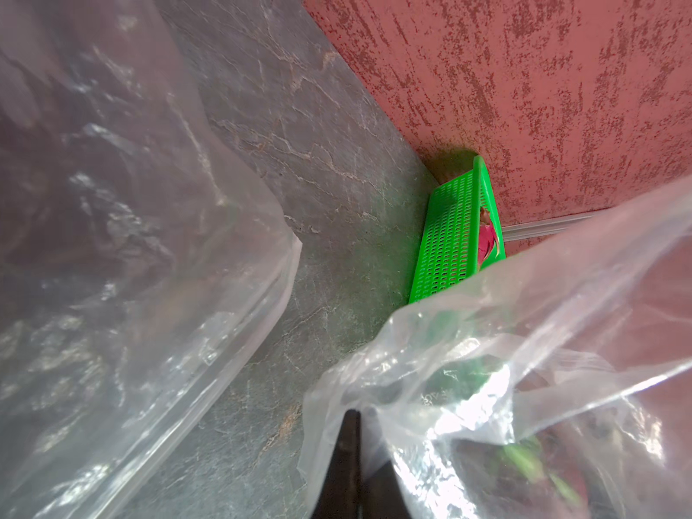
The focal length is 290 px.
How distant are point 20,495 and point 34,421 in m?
0.023

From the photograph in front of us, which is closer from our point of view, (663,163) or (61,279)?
(61,279)

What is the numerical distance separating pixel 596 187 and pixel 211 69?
0.749m

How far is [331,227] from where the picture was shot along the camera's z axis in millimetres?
279

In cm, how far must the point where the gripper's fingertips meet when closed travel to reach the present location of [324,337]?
15.9

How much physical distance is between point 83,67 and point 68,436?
0.149 meters

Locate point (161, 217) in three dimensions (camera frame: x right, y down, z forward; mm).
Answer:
(-97, -21, 158)

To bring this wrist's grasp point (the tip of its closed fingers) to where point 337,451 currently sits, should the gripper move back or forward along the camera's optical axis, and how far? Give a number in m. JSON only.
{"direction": "back", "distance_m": 0.020}

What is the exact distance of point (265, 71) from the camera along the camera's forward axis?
233 millimetres

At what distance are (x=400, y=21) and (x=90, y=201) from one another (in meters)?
0.323

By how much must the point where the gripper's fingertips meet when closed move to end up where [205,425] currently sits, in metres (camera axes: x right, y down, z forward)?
(-0.081, 0.035, 0.068)

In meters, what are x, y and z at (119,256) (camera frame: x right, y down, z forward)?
(-0.105, -0.001, 0.142)

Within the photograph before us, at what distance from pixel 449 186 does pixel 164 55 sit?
433mm

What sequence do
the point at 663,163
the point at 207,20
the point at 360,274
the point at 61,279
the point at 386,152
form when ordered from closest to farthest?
the point at 61,279 < the point at 207,20 < the point at 360,274 < the point at 386,152 < the point at 663,163

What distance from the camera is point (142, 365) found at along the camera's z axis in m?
0.144

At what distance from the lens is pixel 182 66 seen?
0.584ft

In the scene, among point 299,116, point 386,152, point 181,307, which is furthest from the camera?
point 386,152

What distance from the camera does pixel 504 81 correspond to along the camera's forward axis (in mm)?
365

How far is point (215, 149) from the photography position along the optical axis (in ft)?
0.618

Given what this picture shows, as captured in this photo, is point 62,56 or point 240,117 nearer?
point 62,56

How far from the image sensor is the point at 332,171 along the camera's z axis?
11.49 inches

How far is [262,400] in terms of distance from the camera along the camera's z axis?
0.195 metres

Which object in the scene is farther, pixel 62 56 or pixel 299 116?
pixel 299 116

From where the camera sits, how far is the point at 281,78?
247 millimetres

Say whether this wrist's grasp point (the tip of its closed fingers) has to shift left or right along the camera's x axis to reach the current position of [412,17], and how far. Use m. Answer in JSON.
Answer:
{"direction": "right", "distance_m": 0.066}

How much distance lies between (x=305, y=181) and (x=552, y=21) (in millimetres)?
304

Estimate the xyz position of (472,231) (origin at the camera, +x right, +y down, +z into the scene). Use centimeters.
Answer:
(16.8, -3.5, 37.7)
